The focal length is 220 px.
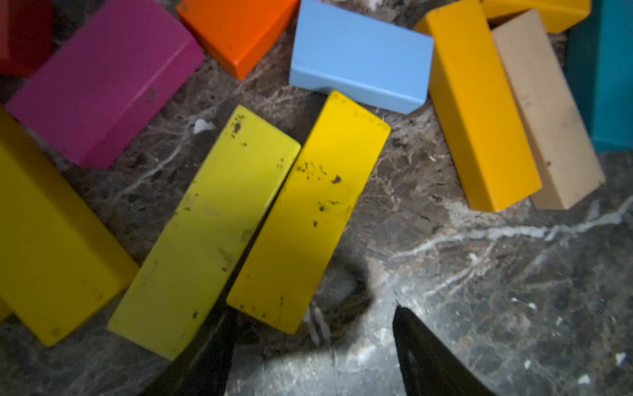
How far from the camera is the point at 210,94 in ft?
0.32

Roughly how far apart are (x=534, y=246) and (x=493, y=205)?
0.05 meters

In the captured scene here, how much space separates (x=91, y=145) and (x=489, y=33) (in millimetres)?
171

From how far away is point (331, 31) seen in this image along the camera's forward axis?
90 millimetres

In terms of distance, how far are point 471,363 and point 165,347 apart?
0.14 meters

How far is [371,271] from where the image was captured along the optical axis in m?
0.11

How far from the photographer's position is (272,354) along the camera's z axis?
100 millimetres

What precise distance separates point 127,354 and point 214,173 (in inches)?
3.14

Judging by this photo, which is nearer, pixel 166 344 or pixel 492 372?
pixel 166 344

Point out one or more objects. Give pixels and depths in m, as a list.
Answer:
- yellow-green block (205, 233): 0.084 m
- speckled yellow block (308, 212): 0.090 m

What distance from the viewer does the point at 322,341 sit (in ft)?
0.34

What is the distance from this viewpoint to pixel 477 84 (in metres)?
0.10

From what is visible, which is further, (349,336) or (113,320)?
(349,336)

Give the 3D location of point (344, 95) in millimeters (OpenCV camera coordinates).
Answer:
(14, -37, 92)

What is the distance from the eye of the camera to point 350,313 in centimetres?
10.6

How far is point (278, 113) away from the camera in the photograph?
10.2cm

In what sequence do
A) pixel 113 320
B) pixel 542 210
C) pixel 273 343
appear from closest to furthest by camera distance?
1. pixel 113 320
2. pixel 273 343
3. pixel 542 210

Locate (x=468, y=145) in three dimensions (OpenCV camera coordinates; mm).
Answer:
(73, -20, 102)
